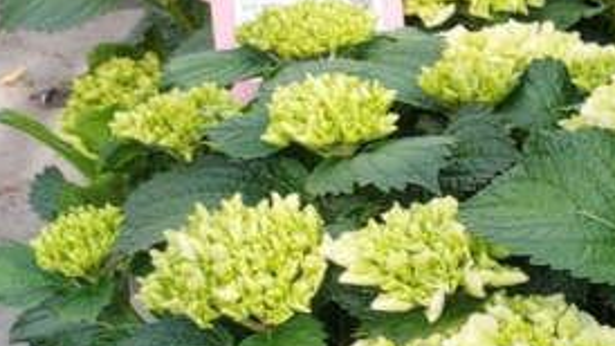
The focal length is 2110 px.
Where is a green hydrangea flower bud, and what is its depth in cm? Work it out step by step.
Pixel: (418, 259)
Edge pixels: (324, 250), (526, 277)
Size in pixels = sqrt((526 - 324)^2 + (277 - 250)^2) = 204 px
True size: about 9.9 cm
Depth = focal length * true size / size in pixels = 2110 * 9.9 / 204 = 102.4 cm
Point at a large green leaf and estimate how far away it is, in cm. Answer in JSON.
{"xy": [573, 210], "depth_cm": 103.2}
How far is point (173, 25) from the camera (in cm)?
155.3
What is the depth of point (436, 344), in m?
1.025
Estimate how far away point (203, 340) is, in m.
1.064
